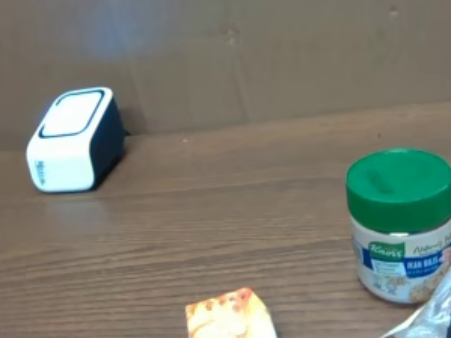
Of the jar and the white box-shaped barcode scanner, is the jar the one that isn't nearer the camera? no
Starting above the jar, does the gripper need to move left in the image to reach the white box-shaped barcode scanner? yes
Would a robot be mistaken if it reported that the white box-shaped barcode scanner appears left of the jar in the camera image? no
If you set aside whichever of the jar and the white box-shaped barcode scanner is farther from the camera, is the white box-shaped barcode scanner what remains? no
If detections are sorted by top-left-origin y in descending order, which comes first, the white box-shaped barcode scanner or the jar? the jar
